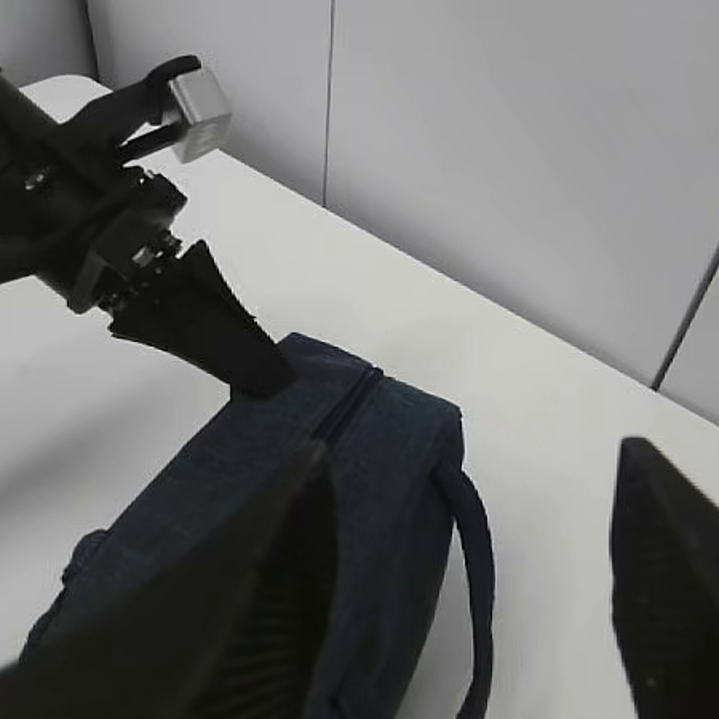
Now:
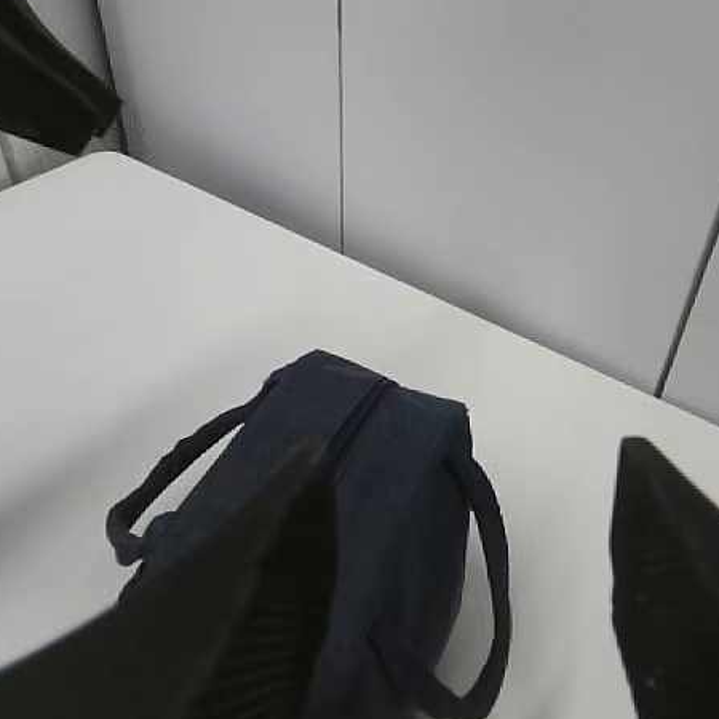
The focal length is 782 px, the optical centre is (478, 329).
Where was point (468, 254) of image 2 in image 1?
[463, 222]
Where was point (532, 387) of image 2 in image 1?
[524, 371]
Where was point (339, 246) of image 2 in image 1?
[321, 199]
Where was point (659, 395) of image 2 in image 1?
[657, 387]
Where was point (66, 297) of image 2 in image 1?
hidden
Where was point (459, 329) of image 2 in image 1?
[448, 303]
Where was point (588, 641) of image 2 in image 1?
[572, 660]
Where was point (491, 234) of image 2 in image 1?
[489, 201]
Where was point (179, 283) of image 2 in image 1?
hidden
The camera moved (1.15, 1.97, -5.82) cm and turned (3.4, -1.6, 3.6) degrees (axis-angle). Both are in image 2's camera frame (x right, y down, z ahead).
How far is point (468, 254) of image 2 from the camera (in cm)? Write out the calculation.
Same point in image 1: (463, 222)
Lens distortion: small
With the camera's turn undone = (463, 222) rotated by (-3.4, 1.6, -3.6) degrees = (480, 269)
Shift in y = 269 - 254 = 15 px
Pixels from centre = 269 - 329 = -60 px
Depth = (focal length * move down - pixels from centre * move ahead) / shift = (782 * 1.97 - (-60) * (-5.82)) / 15 = (1540.54 - 349.2) / 15 = 1191.34 / 15 = 79.4 cm
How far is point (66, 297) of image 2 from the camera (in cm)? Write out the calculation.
Same point in image 1: hidden, so can't triangulate
Depth ≈ 77.6 cm
